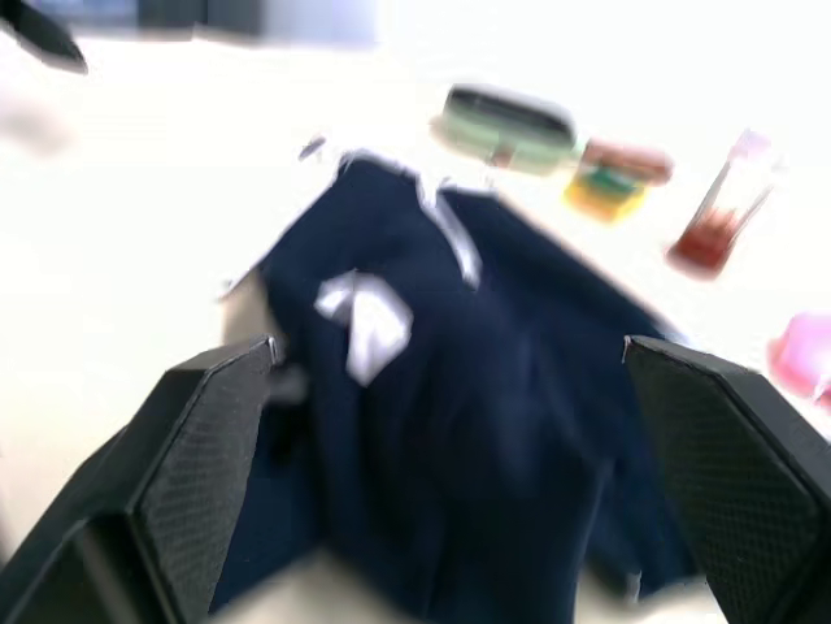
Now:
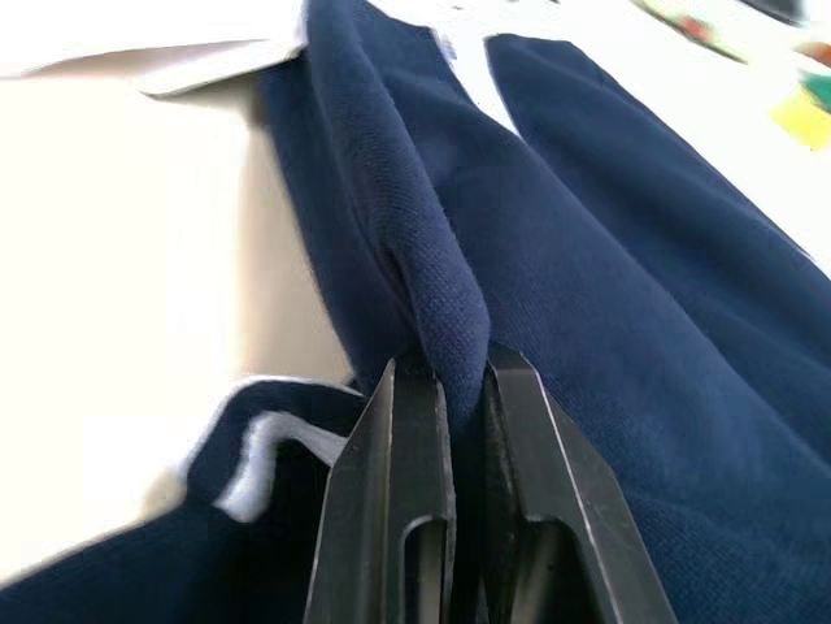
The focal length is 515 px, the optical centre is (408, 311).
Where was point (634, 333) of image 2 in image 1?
[482, 334]
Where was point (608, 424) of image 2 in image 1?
[477, 379]
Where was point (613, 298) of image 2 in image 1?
[467, 319]
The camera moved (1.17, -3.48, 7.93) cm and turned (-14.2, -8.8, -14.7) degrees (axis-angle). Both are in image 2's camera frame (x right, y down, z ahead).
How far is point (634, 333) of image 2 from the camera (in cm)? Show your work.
Match in image 1: (482, 334)
Lens distortion: small
With the camera's turn undone = (482, 334) rotated by (14.2, 8.8, 14.7) degrees = (575, 234)
Disparity in y = 234 - 333 = -99 px
Pixels from centre = 234 - 311 = -77 px
Depth = (focal length * move down - pixels from centre * move ahead) / disparity = (515 * (-3.48) - (-77) * 7.93) / (-99) = (-1792.2 - (-610.61)) / (-99) = -1181.59 / (-99) = 11.9 cm
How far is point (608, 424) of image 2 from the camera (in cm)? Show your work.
Match in image 1: (477, 379)
Lens distortion: small
With the camera's turn undone = (477, 379) rotated by (14.2, 8.8, 14.7) degrees = (555, 278)
Disparity in y = 278 - 424 = -146 px
Pixels from centre = 278 - 311 = -33 px
Depth = (focal length * move down - pixels from centre * move ahead) / disparity = (515 * (-3.48) - (-33) * 7.93) / (-146) = (-1792.2 - (-261.69)) / (-146) = -1530.51 / (-146) = 10.5 cm
